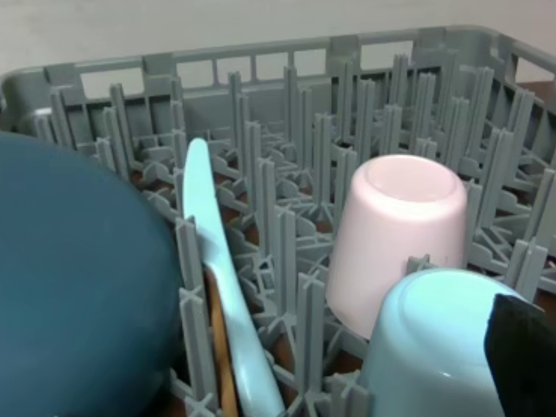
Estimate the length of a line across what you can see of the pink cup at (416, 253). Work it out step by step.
Actual size: about 6.3 cm
Edges: (338, 234), (462, 265)
Apparent size = sqrt((462 - 338)^2 + (265 - 234)^2) = 128 px
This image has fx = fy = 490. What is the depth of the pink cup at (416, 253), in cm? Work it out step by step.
Depth = focal length * actual size / apparent size = 490 * 6.3 / 128 = 24.1 cm
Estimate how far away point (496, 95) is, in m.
0.482
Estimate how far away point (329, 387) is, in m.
0.257
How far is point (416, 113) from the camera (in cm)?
49.8
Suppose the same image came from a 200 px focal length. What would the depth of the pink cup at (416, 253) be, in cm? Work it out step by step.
Depth = focal length * actual size / apparent size = 200 * 6.3 / 128 = 9.8 cm
